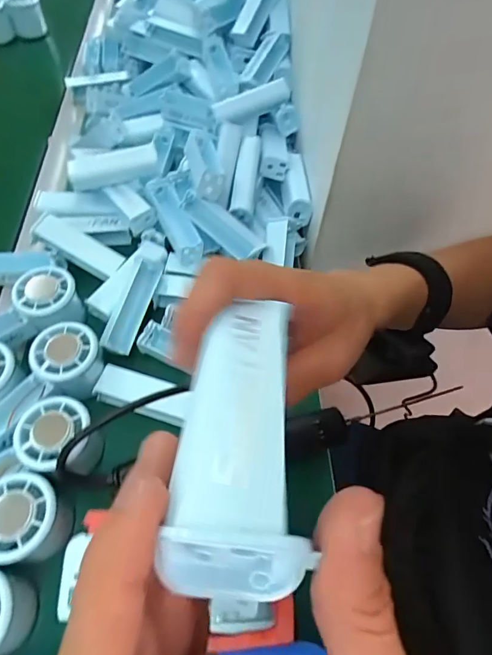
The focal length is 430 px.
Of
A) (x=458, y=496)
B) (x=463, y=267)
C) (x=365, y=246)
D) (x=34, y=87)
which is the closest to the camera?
(x=463, y=267)

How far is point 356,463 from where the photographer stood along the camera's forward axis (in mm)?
434

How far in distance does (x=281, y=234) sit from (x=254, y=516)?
16.35 inches

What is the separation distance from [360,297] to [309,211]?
0.288 meters

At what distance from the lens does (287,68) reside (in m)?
0.588

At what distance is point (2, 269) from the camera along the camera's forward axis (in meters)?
0.467

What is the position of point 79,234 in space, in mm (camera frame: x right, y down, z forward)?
(-186, -105, 471)

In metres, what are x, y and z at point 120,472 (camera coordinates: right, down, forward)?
(-0.100, 0.115, 0.348)

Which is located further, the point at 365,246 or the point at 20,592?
the point at 365,246

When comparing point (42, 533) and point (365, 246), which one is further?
point (365, 246)

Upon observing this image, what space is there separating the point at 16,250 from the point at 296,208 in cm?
31.8

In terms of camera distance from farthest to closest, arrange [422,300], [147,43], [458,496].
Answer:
[147,43] > [458,496] > [422,300]

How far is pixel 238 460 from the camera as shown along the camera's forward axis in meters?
0.114

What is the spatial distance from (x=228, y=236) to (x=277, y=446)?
0.366 m

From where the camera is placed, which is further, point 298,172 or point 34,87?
point 34,87

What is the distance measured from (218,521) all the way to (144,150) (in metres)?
0.480

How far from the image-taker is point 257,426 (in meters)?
0.124

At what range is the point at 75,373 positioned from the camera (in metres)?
0.367

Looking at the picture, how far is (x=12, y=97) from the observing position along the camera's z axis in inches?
41.26

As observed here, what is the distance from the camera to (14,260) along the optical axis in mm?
469

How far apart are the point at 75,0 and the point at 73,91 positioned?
654mm

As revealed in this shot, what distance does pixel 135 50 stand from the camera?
0.625m

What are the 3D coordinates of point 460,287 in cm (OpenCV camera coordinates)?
(17.8, -3.4, 35.7)
